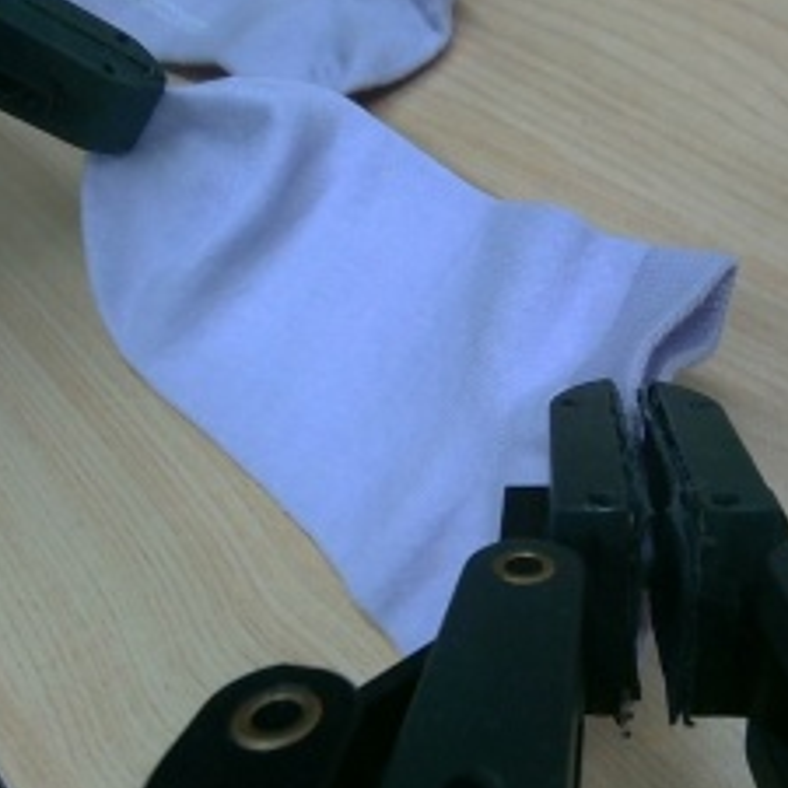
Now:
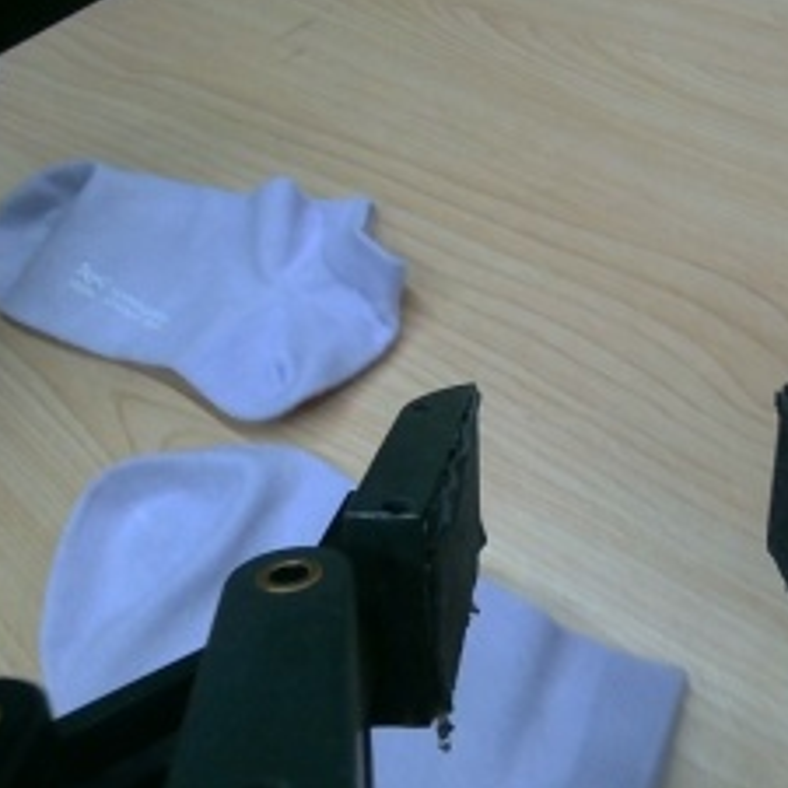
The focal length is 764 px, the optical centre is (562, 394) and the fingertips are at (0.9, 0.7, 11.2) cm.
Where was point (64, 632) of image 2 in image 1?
[117, 279]
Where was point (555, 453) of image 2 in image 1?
[608, 153]
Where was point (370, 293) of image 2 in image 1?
out of view
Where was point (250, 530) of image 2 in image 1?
[292, 185]
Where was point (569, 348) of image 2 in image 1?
[628, 59]
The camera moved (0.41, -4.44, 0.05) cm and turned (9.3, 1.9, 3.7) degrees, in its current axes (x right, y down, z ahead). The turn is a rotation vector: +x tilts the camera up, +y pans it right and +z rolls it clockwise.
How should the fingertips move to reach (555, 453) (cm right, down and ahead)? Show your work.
In image 1: (608, 153)
Lens distortion: small
Corrected for the turn = (608, 153) rotated by (-9.3, -1.9, -3.7) degrees = (570, 282)
Disparity in y = 282 - 453 = -171 px
Pixels from centre = 282 - 394 = -112 px
Depth = (focal length × move down - pixels from centre × move ahead) / disparity = (764 × (-4.44) - (-112) × 0.05) / (-171) = (-3392.16 - (-5.6)) / (-171) = -3386.56 / (-171) = 19.8 cm
Right of the camera = (x - centre x) × depth / focal length = (555 - 562) × 19.8 / 764 = -0.2 cm
Down from the camera = (y - centre y) × depth / focal length = (453 - 394) × 19.8 / 764 = 1.5 cm
Offset = (right, down, depth) - fingertips = (-0.2, 1.5, 19.8) - (0.9, 0.7, 11.2) = (-1.1, 0.8, 8.6) cm
Between the fingers? no
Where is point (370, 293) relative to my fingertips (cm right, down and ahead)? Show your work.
In image 1: out of view, so can't triangulate
Estimated depth ≈ 23.6 cm
Right of the camera = (x - centre x) × depth / focal length = (370 - 562) × 23.6 / 764 = -5.9 cm
Down from the camera = (y - centre y) × depth / focal length = (293 - 394) × 23.6 / 764 = -3.1 cm
Offset = (right, down, depth) - fingertips = (-5.9, -3.1, 23.6) - (0.9, 0.7, 11.2) = (-6.8, -3.8, 12.4) cm
Between the fingers? no
